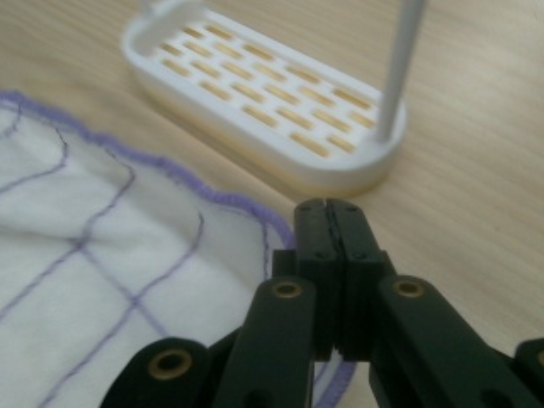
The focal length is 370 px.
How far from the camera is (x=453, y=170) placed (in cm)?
17.6

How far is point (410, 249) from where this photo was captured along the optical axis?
6.27 inches

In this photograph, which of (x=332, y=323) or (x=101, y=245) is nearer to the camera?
(x=332, y=323)

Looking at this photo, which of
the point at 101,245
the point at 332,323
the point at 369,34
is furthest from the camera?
the point at 369,34

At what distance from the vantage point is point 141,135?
206 millimetres

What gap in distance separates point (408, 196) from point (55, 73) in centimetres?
22.4

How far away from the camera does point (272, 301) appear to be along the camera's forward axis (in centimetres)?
6.7

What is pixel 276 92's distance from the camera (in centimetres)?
19.5

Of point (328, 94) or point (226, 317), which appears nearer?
point (226, 317)

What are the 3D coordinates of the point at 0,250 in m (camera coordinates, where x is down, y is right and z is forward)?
(0.022, -0.128, 0.180)

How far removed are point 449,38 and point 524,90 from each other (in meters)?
0.055

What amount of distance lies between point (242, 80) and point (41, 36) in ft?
0.514

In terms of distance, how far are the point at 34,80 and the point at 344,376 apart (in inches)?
9.65

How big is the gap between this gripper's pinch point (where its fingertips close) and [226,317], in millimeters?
67

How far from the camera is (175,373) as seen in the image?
0.055 metres

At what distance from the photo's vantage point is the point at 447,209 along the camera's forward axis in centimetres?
16.6

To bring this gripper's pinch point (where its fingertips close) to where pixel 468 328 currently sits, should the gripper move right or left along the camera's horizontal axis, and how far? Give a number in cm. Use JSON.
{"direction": "right", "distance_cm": 1.7}

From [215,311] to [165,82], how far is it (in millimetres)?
117

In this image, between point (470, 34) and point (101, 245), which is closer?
point (101, 245)

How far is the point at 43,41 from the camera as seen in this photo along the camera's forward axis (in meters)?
0.253

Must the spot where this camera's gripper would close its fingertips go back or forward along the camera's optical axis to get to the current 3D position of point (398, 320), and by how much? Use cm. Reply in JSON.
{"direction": "back", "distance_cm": 5.1}

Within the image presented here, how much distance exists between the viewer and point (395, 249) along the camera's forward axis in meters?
0.160

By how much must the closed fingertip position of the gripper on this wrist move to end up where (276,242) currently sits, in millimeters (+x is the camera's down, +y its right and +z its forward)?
(11, -12, 56)

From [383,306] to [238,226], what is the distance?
113 millimetres

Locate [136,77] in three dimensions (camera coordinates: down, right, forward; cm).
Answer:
(-7.1, -7.5, 21.0)

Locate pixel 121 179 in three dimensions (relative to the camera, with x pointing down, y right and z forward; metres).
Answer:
(-0.013, -0.077, 0.193)

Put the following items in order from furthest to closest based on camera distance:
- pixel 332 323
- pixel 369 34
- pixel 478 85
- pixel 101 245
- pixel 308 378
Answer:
pixel 369 34, pixel 478 85, pixel 101 245, pixel 332 323, pixel 308 378
